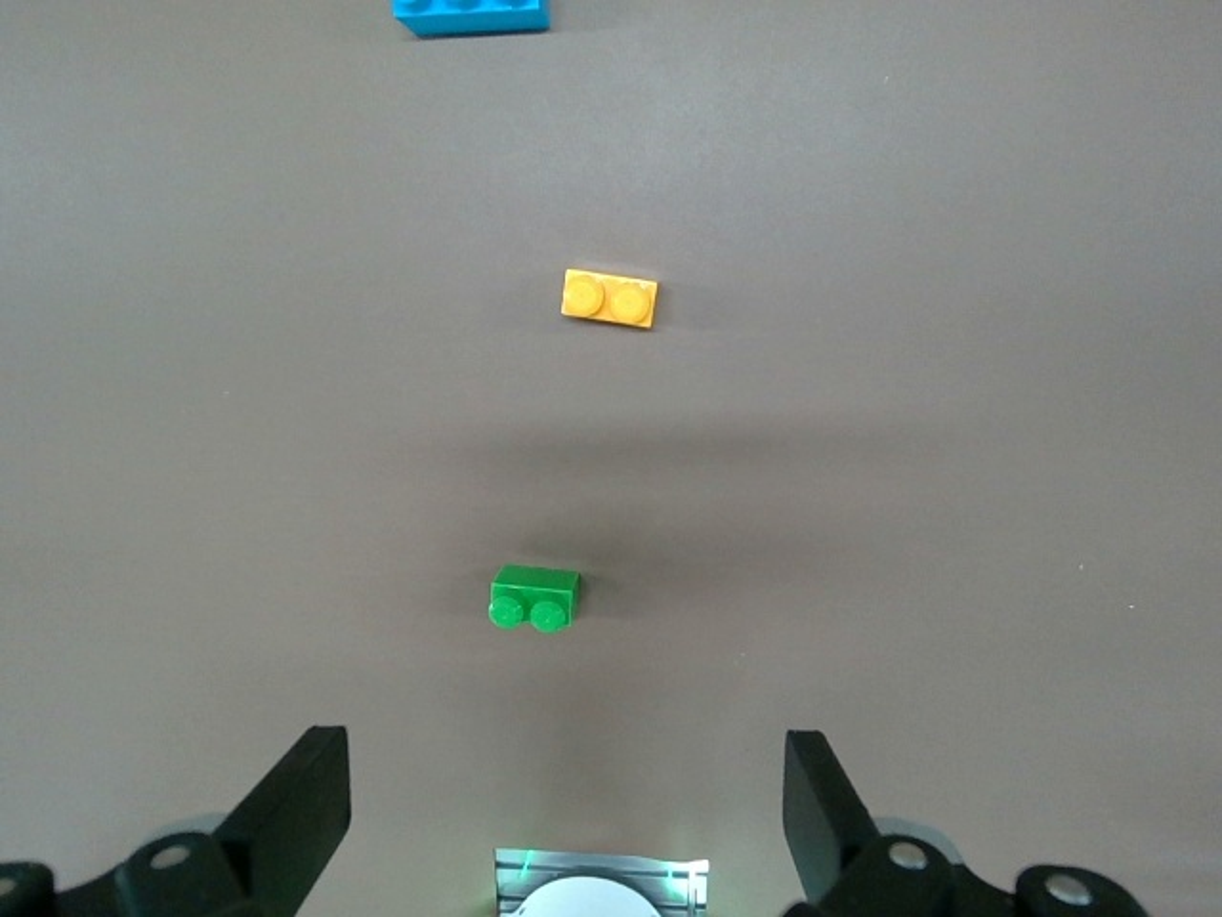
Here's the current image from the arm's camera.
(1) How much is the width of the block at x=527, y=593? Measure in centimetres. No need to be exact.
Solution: 7
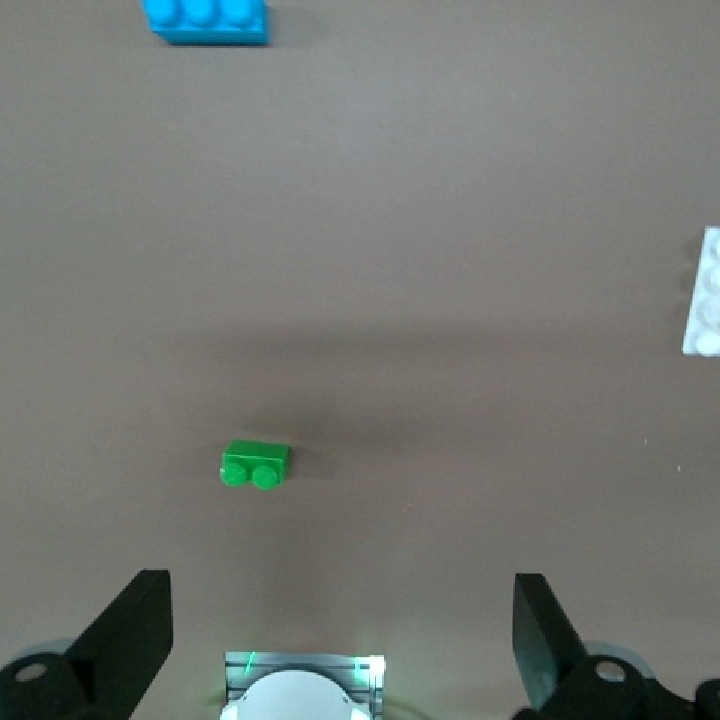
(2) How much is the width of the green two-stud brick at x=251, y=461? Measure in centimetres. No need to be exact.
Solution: 7
